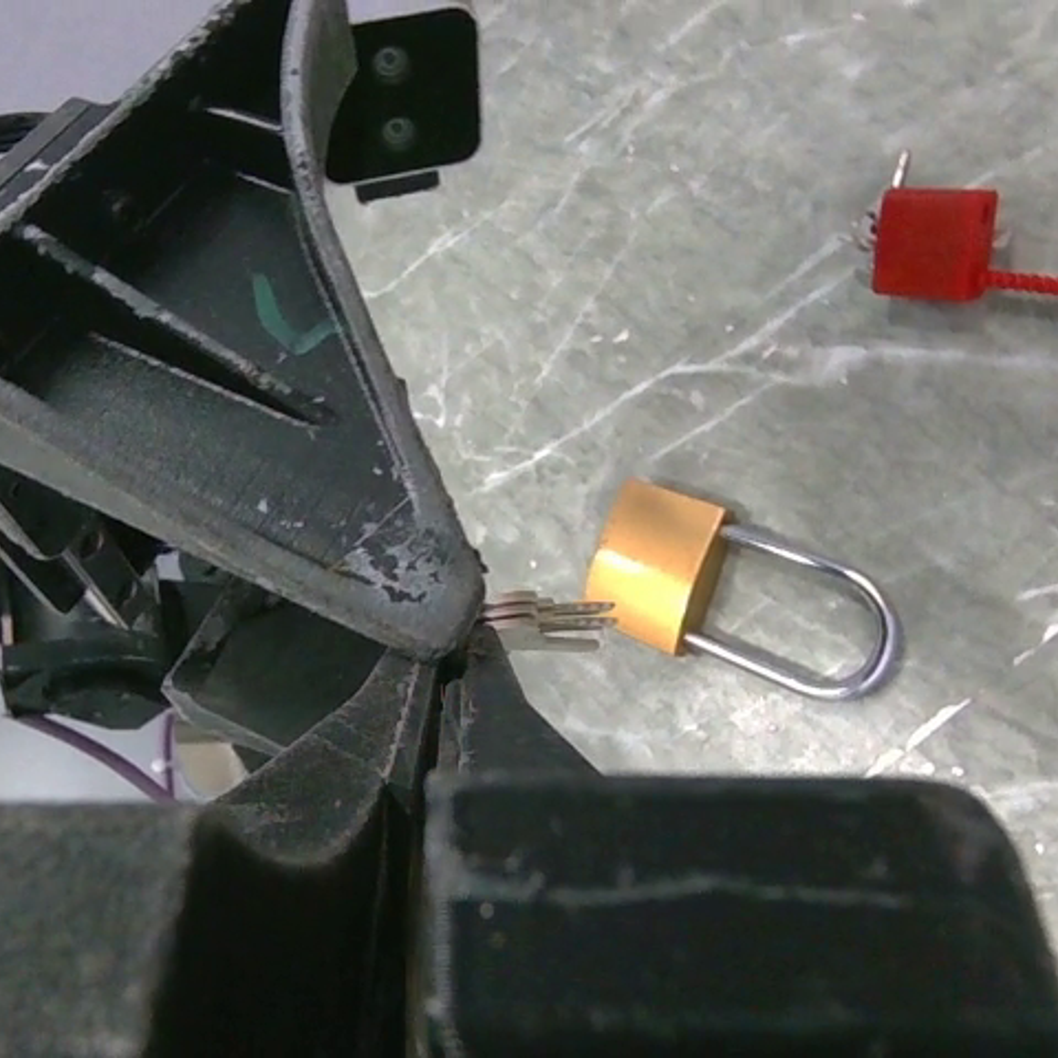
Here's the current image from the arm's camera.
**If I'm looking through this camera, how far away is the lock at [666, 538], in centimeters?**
35.1 cm.

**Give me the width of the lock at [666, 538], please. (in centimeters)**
4.8 cm.

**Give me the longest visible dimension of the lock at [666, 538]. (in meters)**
0.112 m.

